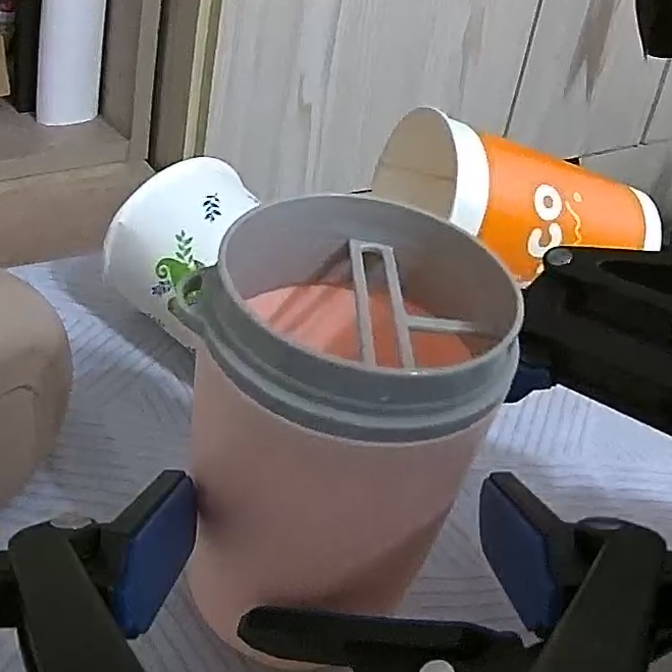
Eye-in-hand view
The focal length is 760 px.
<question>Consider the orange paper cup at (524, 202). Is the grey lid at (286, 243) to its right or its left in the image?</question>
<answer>left</answer>
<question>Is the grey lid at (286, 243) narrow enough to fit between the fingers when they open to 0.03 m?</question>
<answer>Nope</answer>
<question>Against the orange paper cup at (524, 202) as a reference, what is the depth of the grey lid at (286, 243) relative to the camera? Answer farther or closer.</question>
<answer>closer</answer>
